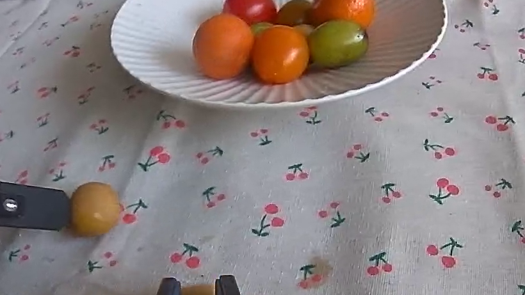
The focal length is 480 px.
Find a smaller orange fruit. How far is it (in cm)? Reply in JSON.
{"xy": [281, 55], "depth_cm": 25.8}
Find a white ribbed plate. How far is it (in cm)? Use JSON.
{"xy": [156, 24], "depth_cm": 32.1}
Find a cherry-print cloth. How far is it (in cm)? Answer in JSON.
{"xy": [515, 203], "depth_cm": 19.8}
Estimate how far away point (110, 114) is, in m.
0.299
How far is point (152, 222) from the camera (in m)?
0.238
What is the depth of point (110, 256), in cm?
22.6
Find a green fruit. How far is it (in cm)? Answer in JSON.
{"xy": [337, 41], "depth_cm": 25.5}
